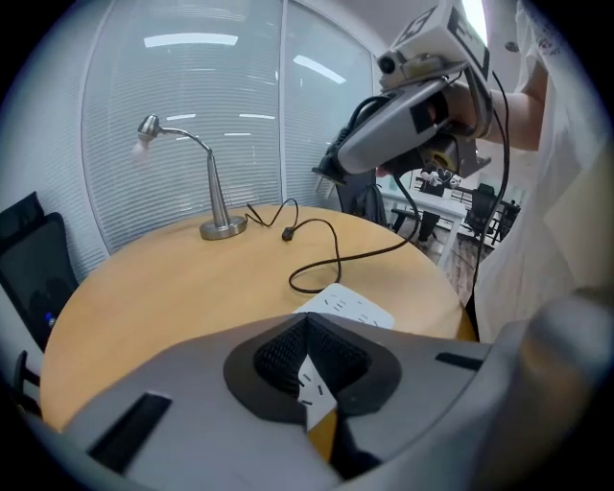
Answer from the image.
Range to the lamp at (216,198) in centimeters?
36.7 centimeters
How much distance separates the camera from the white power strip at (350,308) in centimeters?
14.9 centimeters
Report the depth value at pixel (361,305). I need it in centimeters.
15.2 centimeters
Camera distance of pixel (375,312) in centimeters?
14.3 centimeters
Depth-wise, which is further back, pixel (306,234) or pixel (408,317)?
pixel (306,234)
